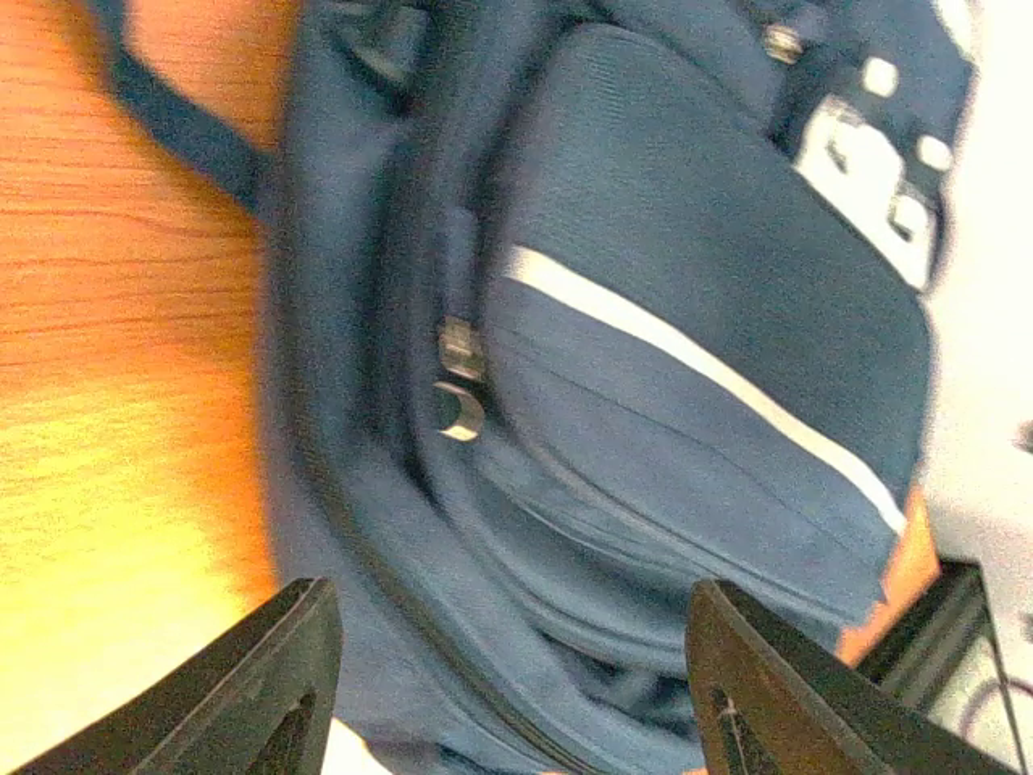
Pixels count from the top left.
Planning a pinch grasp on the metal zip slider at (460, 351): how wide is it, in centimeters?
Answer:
Maybe 1.1 cm.
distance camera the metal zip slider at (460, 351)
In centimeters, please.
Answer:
Close to 16.6 cm.
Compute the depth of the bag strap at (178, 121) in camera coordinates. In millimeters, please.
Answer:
I'd say 209 mm.
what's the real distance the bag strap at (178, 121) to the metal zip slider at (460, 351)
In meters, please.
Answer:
Approximately 0.133 m.
